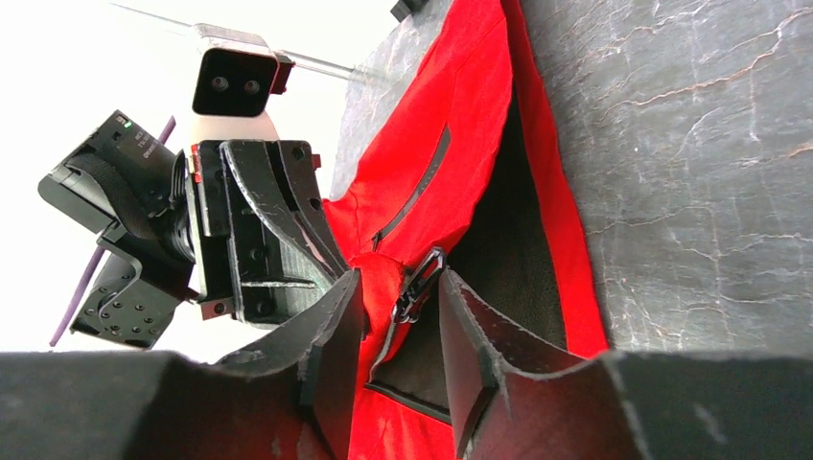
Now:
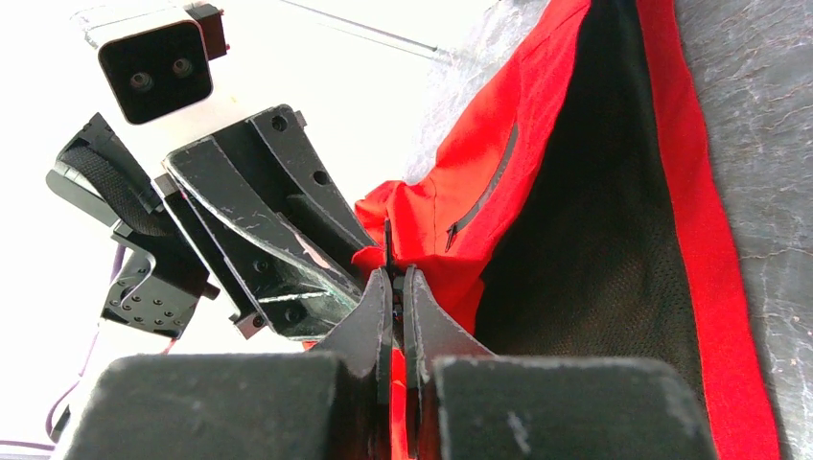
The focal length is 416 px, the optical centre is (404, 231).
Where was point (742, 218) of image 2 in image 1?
[585, 200]
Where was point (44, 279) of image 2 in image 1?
out of view
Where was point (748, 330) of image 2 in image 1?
[594, 295]
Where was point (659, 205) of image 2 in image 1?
[528, 197]
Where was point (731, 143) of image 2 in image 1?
[574, 137]
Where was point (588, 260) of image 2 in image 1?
[480, 253]
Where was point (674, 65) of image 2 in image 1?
[530, 74]
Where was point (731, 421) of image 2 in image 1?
hidden
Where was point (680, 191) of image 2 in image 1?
[541, 182]
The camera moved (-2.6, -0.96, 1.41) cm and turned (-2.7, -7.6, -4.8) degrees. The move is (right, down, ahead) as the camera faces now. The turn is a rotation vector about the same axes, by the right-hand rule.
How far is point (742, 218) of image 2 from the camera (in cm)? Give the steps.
Same point in image 1: (585, 200)
Lens distortion: small
Without the rotation = (585, 200) rotated by (2.7, 7.6, 4.8) degrees = (659, 196)
Parallax in x = 659 - 742 = -83 px
Pixels from centre = 659 - 404 = 255 px
Depth = (focal length · move right - pixels from centre · move ahead) / parallax = (416 · (-2.6) - 255 · 1.41) / (-83) = (-1081.6 - 359.55) / (-83) = -1441.15 / (-83) = 17.4 cm
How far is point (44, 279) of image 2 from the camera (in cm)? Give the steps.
Same point in image 1: out of view, so can't triangulate
Depth ≈ 74.9 cm
